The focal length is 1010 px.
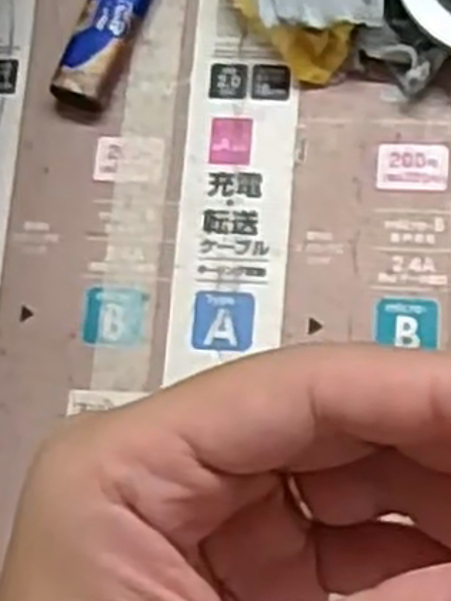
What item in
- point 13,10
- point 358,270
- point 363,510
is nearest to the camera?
point 363,510

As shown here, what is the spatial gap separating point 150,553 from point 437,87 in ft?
0.76

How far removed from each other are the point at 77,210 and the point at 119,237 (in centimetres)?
1.8

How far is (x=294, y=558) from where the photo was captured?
18.6cm

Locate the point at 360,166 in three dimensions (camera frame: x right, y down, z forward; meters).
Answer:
(0.045, -0.044, 0.339)

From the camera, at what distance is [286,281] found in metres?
0.33

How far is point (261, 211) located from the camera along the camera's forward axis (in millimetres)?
339

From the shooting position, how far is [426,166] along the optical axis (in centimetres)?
33.5

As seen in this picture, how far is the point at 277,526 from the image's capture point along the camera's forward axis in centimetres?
18.1

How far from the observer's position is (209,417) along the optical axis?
155 millimetres

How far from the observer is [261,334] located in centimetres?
32.7

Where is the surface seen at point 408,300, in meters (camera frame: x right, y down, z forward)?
(0.059, 0.000, 0.322)

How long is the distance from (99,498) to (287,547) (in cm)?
4.5

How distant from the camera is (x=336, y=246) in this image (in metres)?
0.33

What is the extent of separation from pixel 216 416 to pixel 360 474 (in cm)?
3.8

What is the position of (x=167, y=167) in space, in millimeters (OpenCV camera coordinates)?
(-19, -44, 350)

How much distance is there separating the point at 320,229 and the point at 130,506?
0.633 feet

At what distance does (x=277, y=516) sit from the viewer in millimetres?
181

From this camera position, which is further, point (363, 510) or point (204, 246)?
point (204, 246)

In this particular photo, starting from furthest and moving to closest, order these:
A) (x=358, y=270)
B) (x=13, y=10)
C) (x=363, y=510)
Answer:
(x=13, y=10)
(x=358, y=270)
(x=363, y=510)

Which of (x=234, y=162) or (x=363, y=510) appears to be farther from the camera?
(x=234, y=162)

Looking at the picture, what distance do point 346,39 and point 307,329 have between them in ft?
0.32

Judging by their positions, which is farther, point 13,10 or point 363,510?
point 13,10
